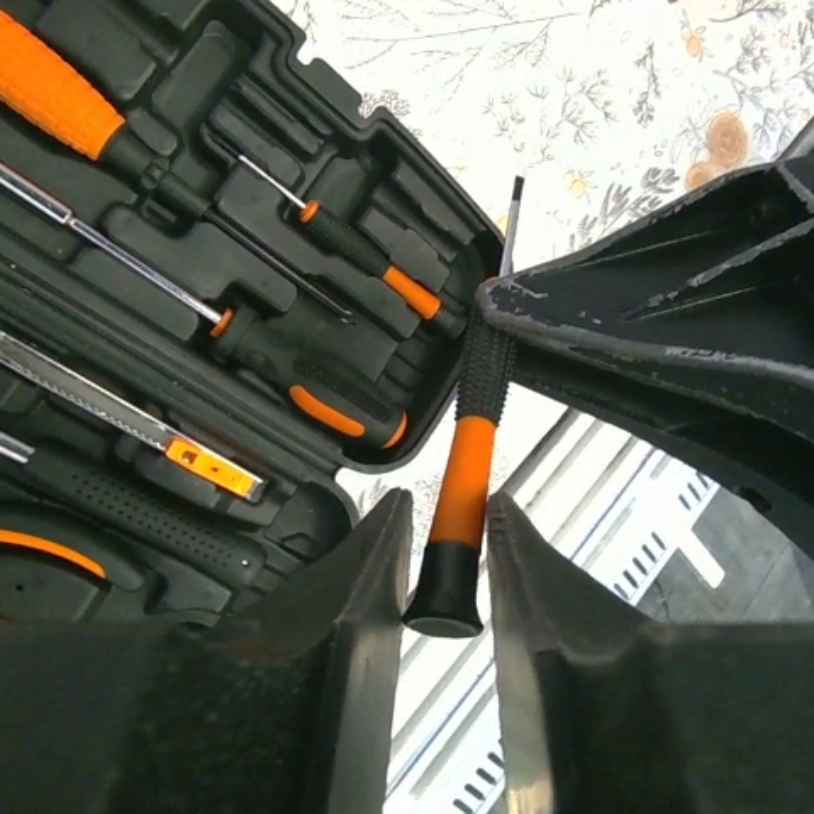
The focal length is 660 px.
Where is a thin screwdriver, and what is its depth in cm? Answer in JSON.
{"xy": [441, 609], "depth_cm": 12.8}
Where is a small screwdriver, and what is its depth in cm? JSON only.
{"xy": [334, 394], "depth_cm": 29.6}
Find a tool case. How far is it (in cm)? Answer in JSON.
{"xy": [204, 75], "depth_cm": 28.5}
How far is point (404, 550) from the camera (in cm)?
13.0
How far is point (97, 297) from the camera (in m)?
0.26
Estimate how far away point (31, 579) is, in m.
0.26
